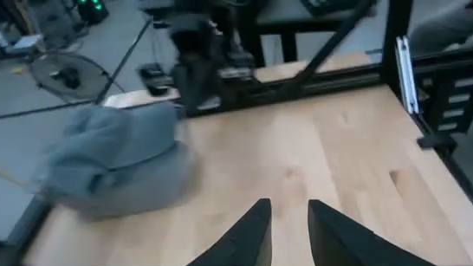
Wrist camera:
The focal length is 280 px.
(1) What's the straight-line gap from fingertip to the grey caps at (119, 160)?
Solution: around 41.1 cm
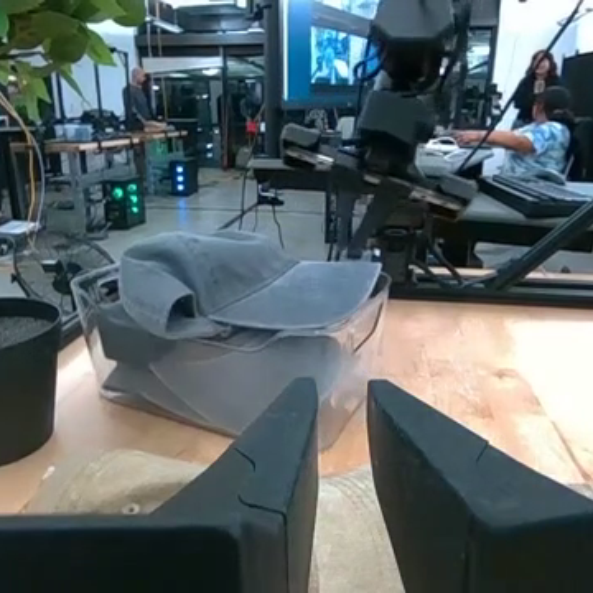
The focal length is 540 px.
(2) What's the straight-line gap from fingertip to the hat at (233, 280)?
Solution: around 33.5 cm
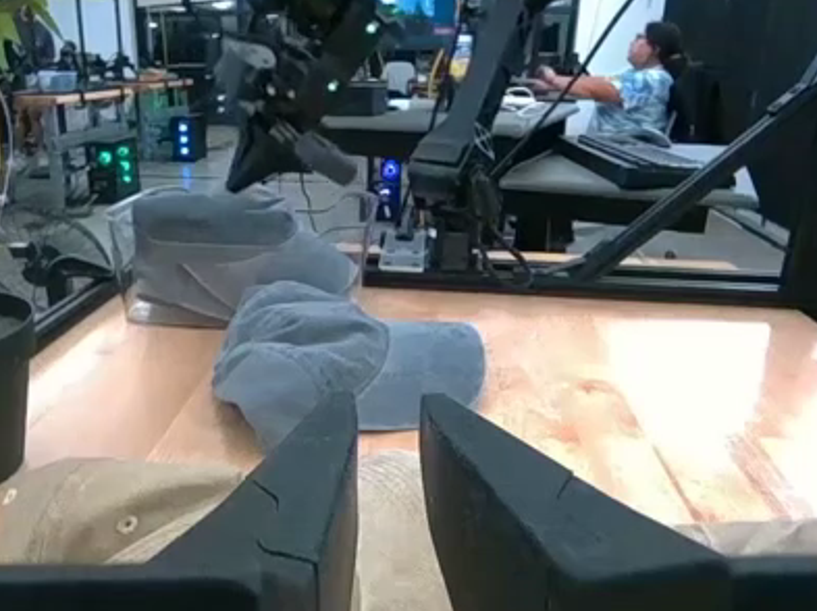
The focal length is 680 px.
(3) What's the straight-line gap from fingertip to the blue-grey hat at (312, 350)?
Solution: around 36.1 cm
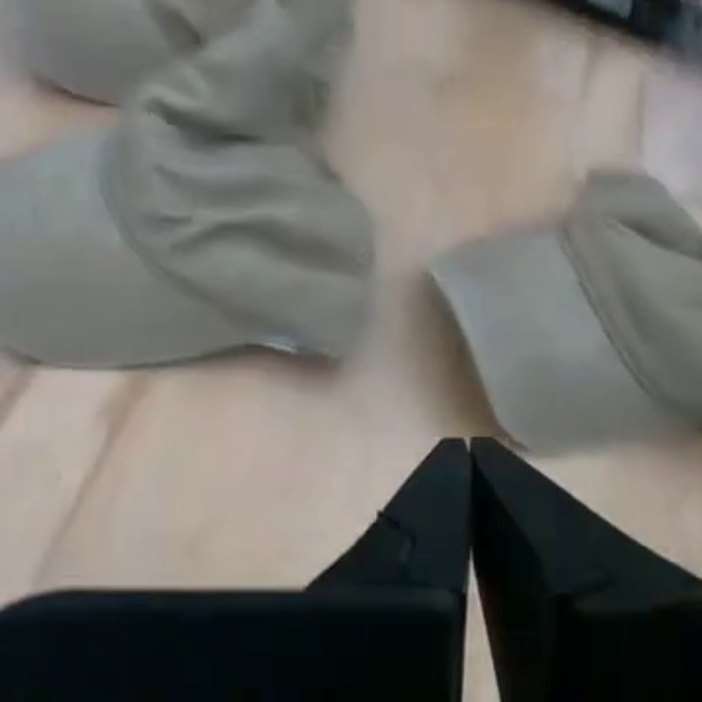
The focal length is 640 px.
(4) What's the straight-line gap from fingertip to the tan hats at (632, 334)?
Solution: around 22.9 cm
